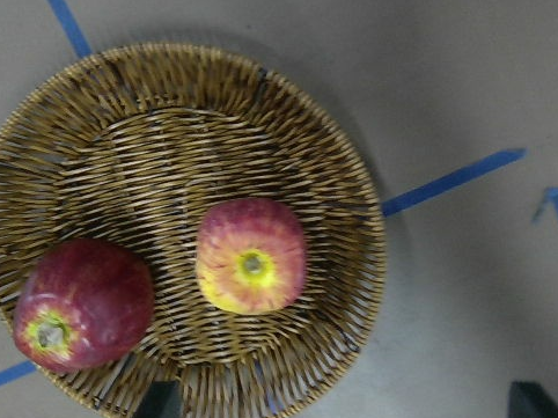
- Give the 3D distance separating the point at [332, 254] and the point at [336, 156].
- 2.7 inches.
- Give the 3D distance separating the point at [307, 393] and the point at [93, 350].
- 5.5 inches.
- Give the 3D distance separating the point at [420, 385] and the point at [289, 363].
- 3.9 inches.
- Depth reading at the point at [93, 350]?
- 12.6 inches.
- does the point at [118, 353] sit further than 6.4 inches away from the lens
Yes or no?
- Yes.
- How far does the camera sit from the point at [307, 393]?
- 14.1 inches.
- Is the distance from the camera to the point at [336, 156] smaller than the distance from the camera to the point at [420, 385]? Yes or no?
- Yes.
